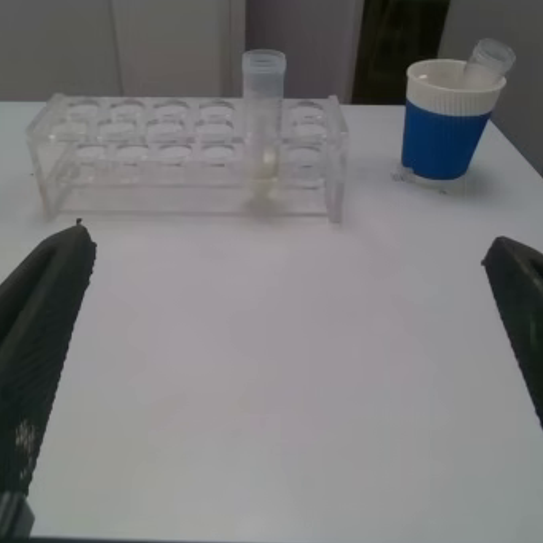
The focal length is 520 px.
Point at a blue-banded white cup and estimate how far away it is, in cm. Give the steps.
Location: (449, 109)
Edges: (416, 176), (463, 61)
Size in pixels = sqrt((463 - 416)^2 + (176 - 61)^2) = 124 px
Physical size ≈ 10.4 cm
Depth = focal length * physical size / size in pixels = 520 * 10.4 / 124 = 43.6 cm
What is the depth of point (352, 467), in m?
0.251
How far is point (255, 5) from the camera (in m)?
1.178
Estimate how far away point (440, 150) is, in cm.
43.4
